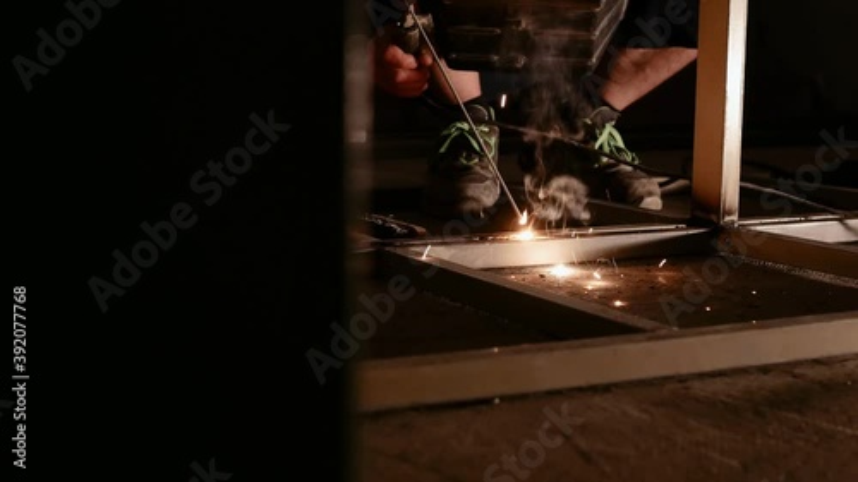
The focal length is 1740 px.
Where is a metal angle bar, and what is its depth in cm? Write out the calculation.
Location: (574, 247)
Opposite edges: (412, 251), (711, 237)
Apparent size = √((711 − 412)² + (251 − 237)²) = 299 px
Physical size ≈ 35.2 cm
Depth = focal length × physical size ÷ apparent size = 1740 × 35.2 ÷ 299 = 204.8 cm
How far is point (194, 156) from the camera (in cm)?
114.3
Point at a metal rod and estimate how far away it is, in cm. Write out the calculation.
Location: (464, 110)
Opposite edges: (409, 6), (520, 216)
Apparent size = √((520 − 409)² + (216 − 6)²) = 238 px
Physical size ≈ 28.6 cm
Depth = focal length × physical size ÷ apparent size = 1740 × 28.6 ÷ 238 = 209.1 cm
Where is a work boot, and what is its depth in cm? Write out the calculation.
Location: (464, 167)
Opposite edges: (448, 216), (483, 105)
Apparent size = √((483 − 448)² + (216 − 105)²) = 116 px
Physical size ≈ 16.4 cm
Depth = focal length × physical size ÷ apparent size = 1740 × 16.4 ÷ 116 = 246.0 cm
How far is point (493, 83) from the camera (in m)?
2.742
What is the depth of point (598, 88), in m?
2.743
